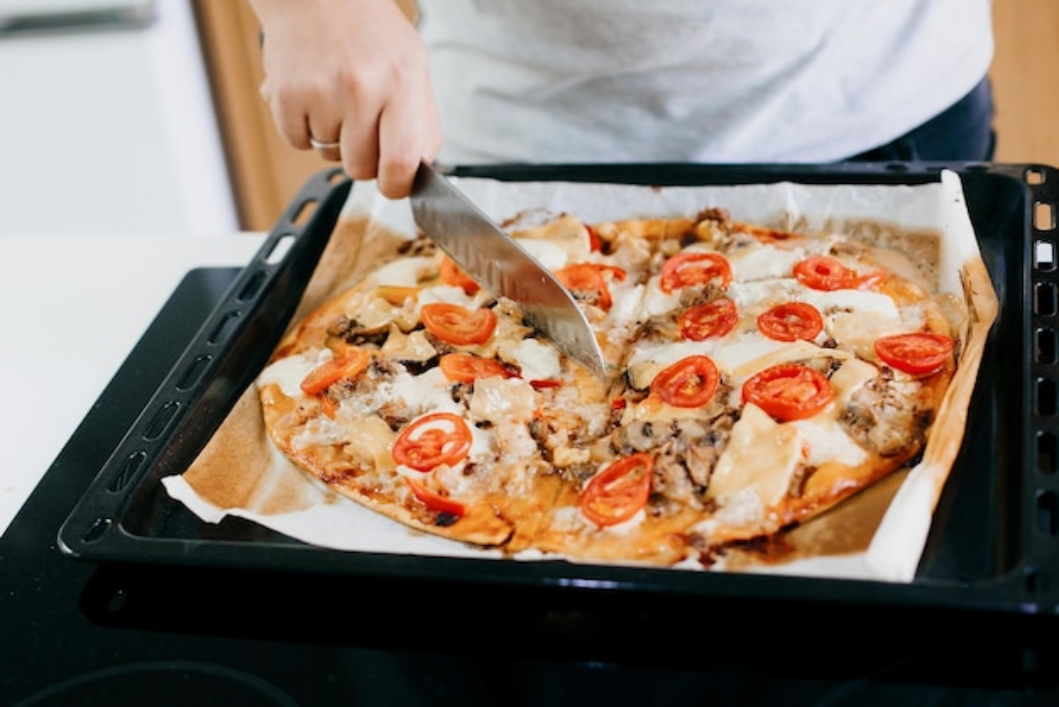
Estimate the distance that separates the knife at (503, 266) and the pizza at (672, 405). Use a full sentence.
The real-world distance between the knife at (503, 266) and the pizza at (672, 405) is approximately 13 centimeters.
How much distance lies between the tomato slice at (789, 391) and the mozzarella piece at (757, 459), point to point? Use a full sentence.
The vector from the tomato slice at (789, 391) to the mozzarella piece at (757, 459) has a length of 5 centimeters.
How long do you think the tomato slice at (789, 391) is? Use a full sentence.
In the real world, the longest dimension of the tomato slice at (789, 391) is about 4 centimeters.
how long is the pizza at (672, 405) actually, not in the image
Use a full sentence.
The estimate for the length of the pizza at (672, 405) is 33 centimeters.
